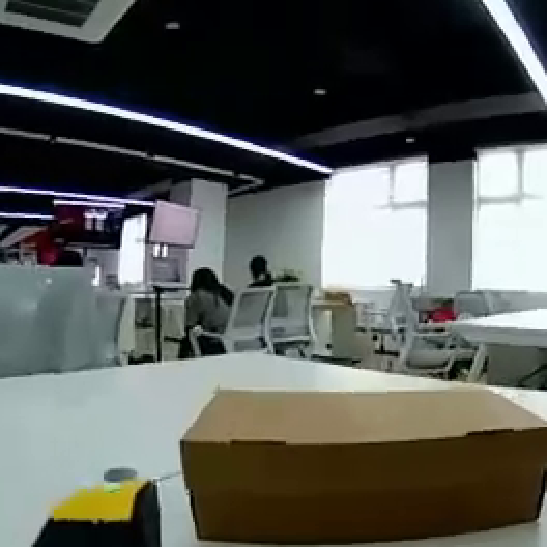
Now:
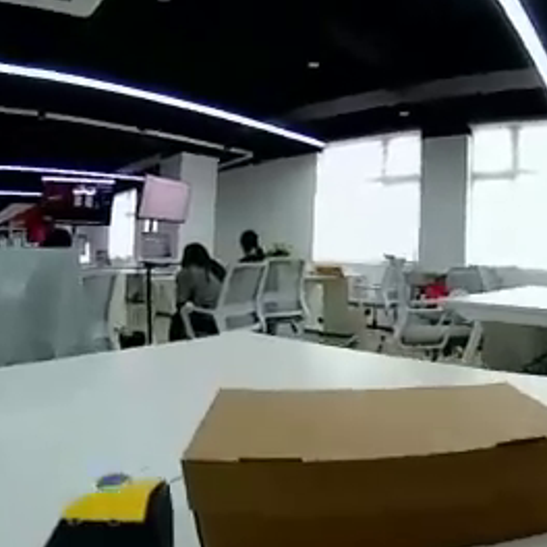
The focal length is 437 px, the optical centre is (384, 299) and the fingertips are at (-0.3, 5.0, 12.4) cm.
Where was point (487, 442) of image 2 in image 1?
[458, 432]
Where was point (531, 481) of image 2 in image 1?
[502, 471]
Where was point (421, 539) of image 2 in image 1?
[404, 524]
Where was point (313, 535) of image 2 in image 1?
[299, 516]
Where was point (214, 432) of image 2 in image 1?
[209, 422]
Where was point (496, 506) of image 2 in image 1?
[471, 494]
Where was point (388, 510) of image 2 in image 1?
[367, 493]
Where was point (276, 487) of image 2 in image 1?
[265, 469]
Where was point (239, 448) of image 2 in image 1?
[231, 433]
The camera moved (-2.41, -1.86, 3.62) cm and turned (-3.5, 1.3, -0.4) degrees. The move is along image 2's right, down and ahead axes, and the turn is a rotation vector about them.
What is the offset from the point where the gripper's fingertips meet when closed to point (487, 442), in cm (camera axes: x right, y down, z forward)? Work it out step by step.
Match in image 1: (458, 432)
Lens distortion: too large to triangulate
Depth ≈ 29.3 cm
Right of the camera ≈ 7.4 cm
Down from the camera ≈ 10.1 cm
Offset = (right, down, depth) − fingertips = (7.4, 10.1, 29.3) − (-0.3, 5.0, 12.4) = (7.7, 5.1, 16.9) cm
Between the fingers? no
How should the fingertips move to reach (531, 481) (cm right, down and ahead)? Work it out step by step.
Match in image 1: (502, 471)
Lens distortion: too large to triangulate
Depth ≈ 29.7 cm
Right of the camera ≈ 11.1 cm
Down from the camera ≈ 13.8 cm
Offset = (right, down, depth) − fingertips = (11.1, 13.8, 29.7) − (-0.3, 5.0, 12.4) = (11.4, 8.8, 17.3) cm
Between the fingers? no
